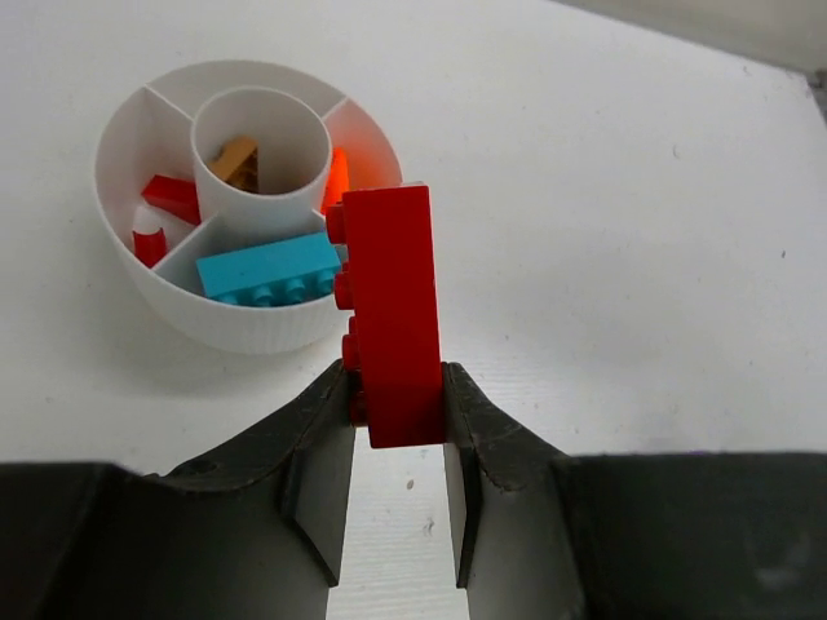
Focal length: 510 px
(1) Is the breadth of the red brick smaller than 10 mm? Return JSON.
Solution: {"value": false}
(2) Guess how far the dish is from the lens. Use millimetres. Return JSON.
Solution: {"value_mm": 249}
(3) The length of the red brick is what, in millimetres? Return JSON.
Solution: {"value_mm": 63}
